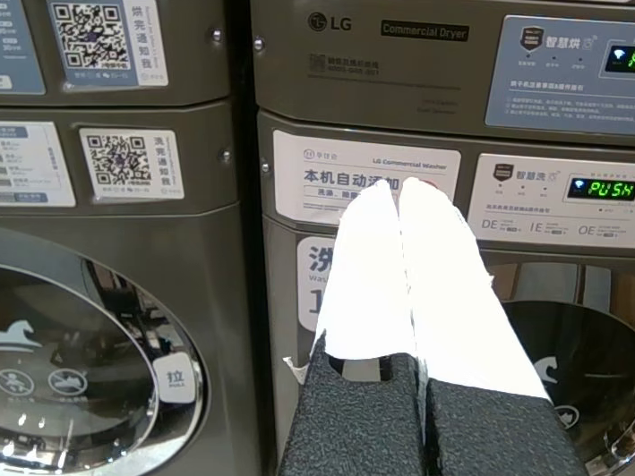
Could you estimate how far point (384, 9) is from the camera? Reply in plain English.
The depth is 50.4 cm.

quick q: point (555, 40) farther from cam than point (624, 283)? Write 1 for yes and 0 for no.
0

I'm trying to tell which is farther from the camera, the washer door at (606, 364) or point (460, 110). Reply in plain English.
Farther: the washer door at (606, 364)

